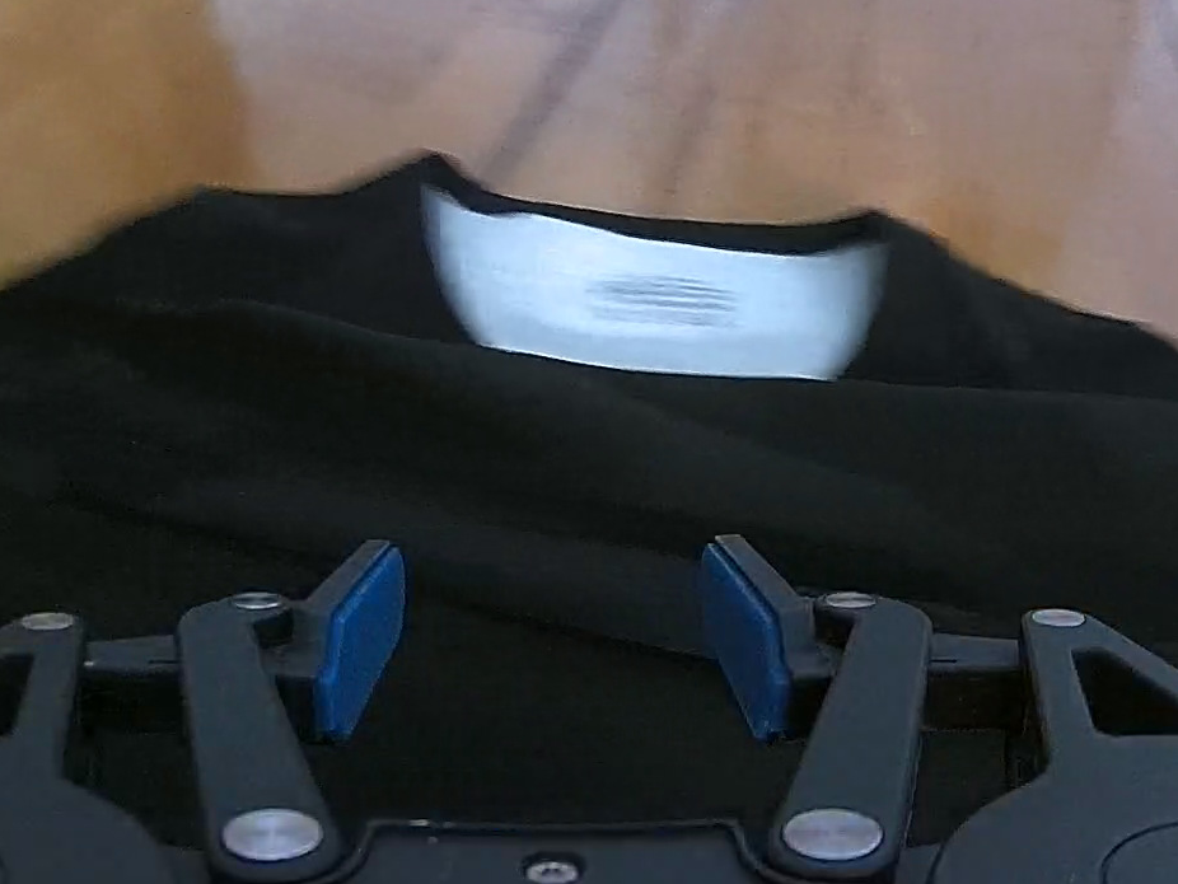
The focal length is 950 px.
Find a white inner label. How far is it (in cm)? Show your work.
Location: (665, 299)
Edge pixels: (437, 269), (870, 319)
Apparent size = √((870 − 437)² + (319 − 269)²) = 436 px
Physical size ≈ 15.5 cm
Depth = focal length × physical size / apparent size = 950 × 15.5 / 436 = 33.8 cm
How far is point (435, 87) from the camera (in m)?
0.434
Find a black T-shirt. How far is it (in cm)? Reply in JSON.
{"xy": [335, 433], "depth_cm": 28.8}
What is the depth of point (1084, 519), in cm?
24.9
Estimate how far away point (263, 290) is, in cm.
34.4
